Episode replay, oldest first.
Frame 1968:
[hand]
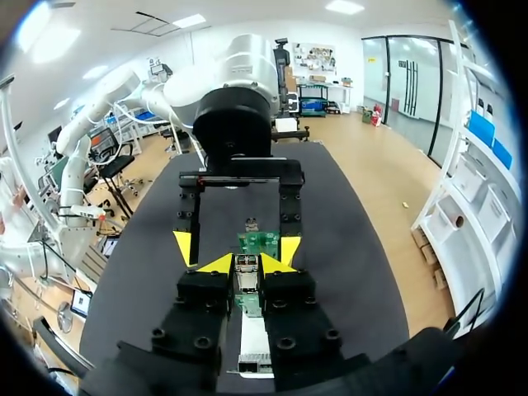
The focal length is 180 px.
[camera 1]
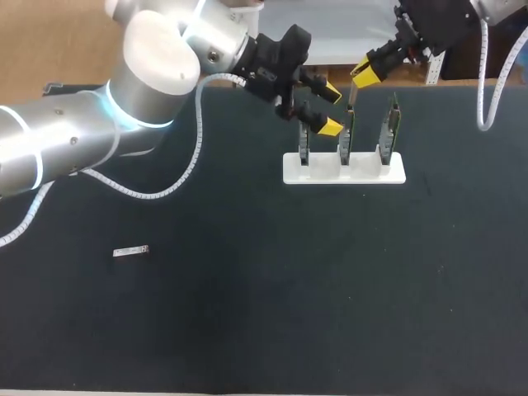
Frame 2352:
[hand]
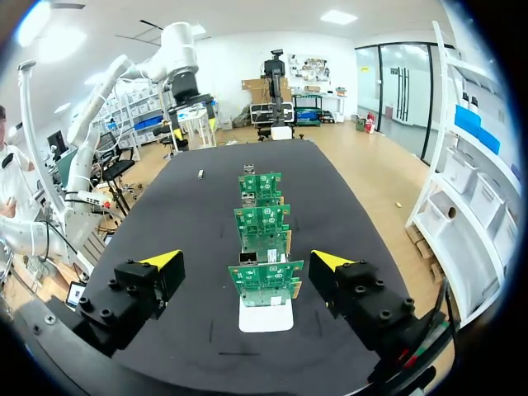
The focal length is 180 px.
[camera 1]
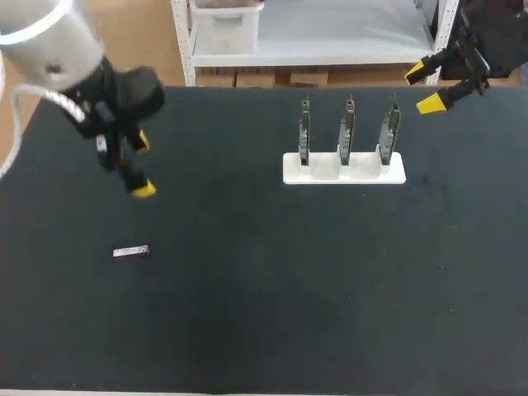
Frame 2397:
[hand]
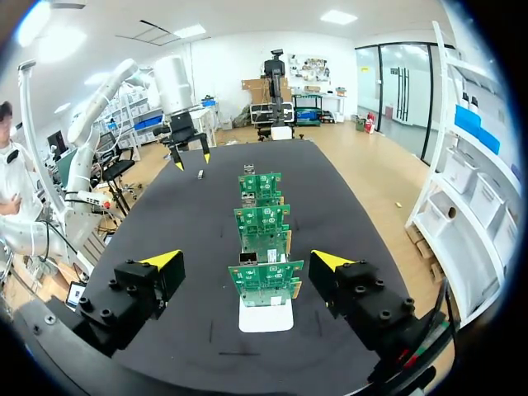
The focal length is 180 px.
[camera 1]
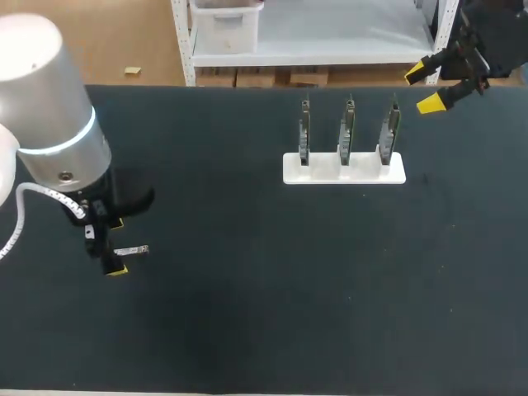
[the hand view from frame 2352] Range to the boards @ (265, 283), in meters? 0.16 m
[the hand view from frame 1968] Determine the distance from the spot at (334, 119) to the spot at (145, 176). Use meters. 3.79 m
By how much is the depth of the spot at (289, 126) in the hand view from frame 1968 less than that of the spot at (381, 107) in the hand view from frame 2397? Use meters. 0.79 m
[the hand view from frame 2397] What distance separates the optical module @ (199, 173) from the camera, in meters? 0.59 m
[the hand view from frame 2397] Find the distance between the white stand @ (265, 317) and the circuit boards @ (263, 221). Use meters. 0.15 m
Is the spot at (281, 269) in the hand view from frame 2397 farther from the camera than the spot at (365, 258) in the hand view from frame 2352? No
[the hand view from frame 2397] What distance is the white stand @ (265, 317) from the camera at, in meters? 0.21 m
